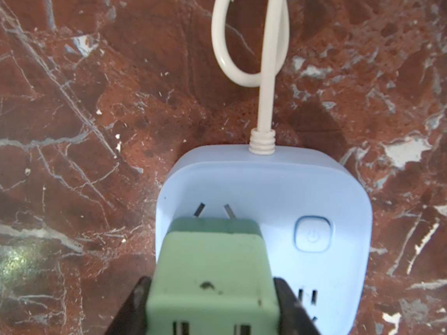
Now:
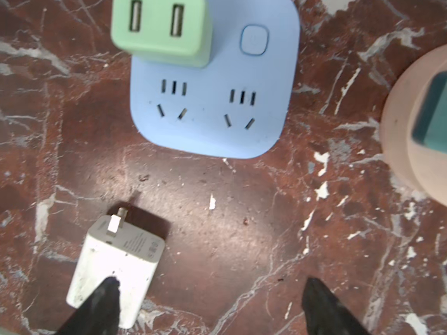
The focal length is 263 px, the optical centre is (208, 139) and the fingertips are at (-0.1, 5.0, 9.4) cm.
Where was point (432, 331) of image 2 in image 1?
out of view
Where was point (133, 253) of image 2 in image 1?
out of view
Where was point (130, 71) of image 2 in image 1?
[153, 245]
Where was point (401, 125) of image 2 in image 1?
out of view
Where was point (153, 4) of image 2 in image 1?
[206, 326]
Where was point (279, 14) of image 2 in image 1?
[344, 201]
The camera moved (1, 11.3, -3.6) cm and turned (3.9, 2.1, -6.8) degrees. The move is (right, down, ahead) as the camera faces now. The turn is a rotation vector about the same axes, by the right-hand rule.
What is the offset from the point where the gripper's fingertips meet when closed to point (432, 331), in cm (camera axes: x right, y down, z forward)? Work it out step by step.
Match in image 1: out of view, so can't triangulate
Depth by eye ~ 21.0 cm
Right of the camera ~ 18.0 cm
Down from the camera ~ 14.4 cm
Offset = (right, down, depth) - fingertips = (18.0, 14.4, 21.0) - (-0.1, 5.0, 9.4) = (18.1, 9.4, 11.6) cm
Is that point where the fingertips would close? no
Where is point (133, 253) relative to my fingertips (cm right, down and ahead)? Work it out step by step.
Match in image 1: out of view, so can't triangulate
Depth by eye ~ 18.3 cm
Right of the camera ~ -5.2 cm
Down from the camera ~ 7.4 cm
Offset = (right, down, depth) - fingertips = (-5.2, 7.4, 18.3) - (-0.1, 5.0, 9.4) = (-5.1, 2.4, 8.9) cm
Is that point where the fingertips would close? no
